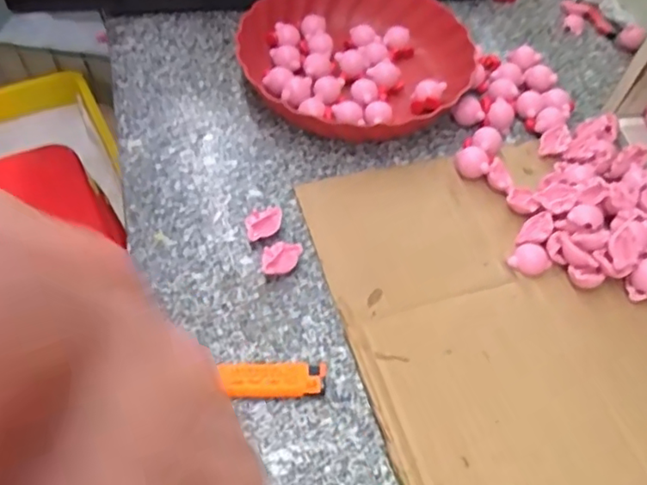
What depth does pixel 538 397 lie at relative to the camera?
42.6 cm

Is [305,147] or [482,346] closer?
[482,346]

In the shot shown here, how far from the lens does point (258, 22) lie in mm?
623

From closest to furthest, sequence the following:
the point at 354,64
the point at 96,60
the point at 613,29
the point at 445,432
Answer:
the point at 445,432
the point at 354,64
the point at 613,29
the point at 96,60

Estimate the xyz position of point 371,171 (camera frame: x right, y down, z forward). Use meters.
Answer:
(0.046, -0.068, 0.559)

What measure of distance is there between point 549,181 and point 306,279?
240 mm

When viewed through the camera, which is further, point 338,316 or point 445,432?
point 338,316

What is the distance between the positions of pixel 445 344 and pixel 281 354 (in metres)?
0.127

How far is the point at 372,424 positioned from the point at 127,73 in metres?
0.441

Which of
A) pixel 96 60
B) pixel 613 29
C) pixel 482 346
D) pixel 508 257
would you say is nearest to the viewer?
pixel 482 346

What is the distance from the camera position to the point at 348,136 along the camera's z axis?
554 millimetres

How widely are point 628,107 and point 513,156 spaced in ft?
0.437

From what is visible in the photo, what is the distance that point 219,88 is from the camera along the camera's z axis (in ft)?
2.026

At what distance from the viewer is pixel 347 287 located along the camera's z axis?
480 millimetres

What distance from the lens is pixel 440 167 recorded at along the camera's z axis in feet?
1.823

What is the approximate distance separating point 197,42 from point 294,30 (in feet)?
0.370

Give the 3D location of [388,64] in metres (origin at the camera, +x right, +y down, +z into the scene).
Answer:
(0.068, -0.186, 0.608)

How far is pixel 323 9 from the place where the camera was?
0.669m

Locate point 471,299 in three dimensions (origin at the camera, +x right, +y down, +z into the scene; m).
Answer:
(0.122, 0.047, 0.477)

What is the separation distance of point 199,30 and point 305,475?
50.4 centimetres

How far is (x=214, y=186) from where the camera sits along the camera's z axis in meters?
0.541

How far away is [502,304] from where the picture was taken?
0.477 metres

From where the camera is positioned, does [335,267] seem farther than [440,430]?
Yes
